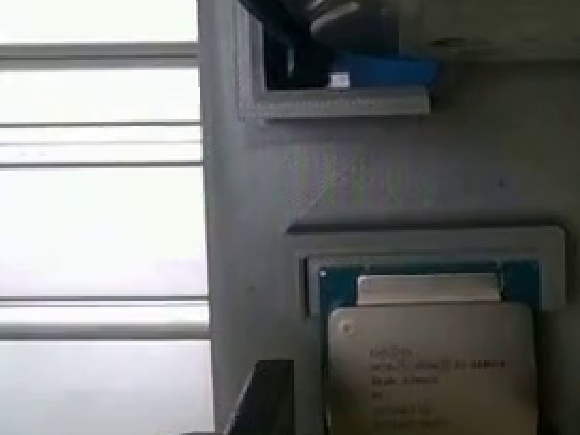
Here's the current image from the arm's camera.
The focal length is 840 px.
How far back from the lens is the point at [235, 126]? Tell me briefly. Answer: The range from the camera to the point at [235, 126] is 182 millimetres.
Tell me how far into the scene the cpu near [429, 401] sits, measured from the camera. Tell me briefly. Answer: The cpu near [429, 401] lies at roughly 169 millimetres from the camera.
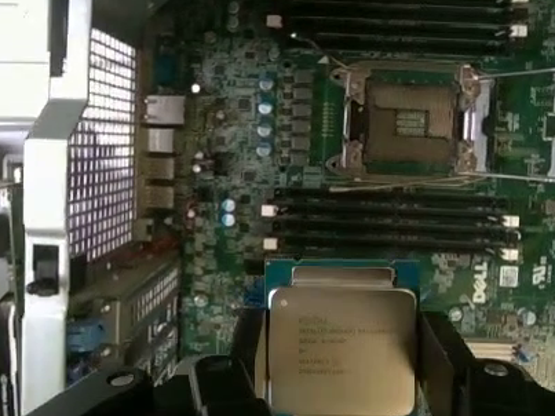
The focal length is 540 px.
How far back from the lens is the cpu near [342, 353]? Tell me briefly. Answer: The range from the camera to the cpu near [342, 353] is 140 millimetres.
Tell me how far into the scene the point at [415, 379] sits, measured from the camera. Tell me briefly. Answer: The point at [415, 379] lies at roughly 139 millimetres from the camera.
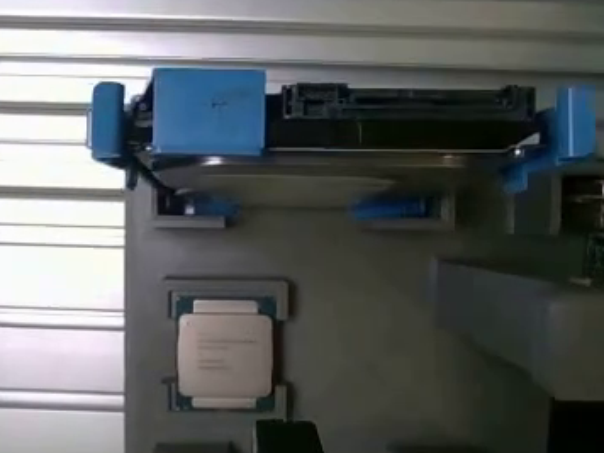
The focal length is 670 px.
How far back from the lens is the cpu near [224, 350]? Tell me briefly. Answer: The range from the camera to the cpu near [224, 350] is 293 millimetres.
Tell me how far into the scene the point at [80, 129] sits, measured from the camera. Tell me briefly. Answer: The point at [80, 129] lies at roughly 308 millimetres from the camera.
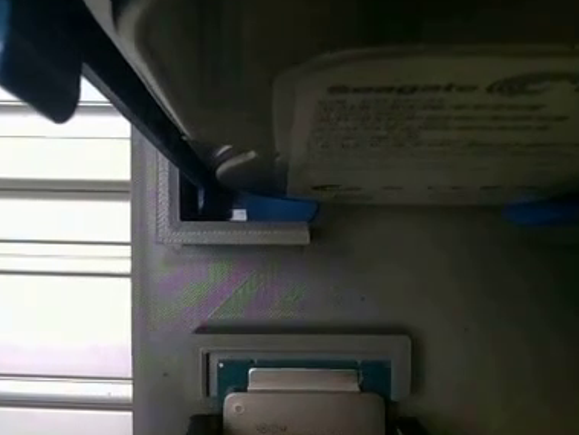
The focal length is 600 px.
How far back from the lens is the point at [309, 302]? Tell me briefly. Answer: The range from the camera to the point at [309, 302] is 164 millimetres.
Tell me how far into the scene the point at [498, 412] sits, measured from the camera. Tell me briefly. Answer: The point at [498, 412] lies at roughly 164 millimetres from the camera.
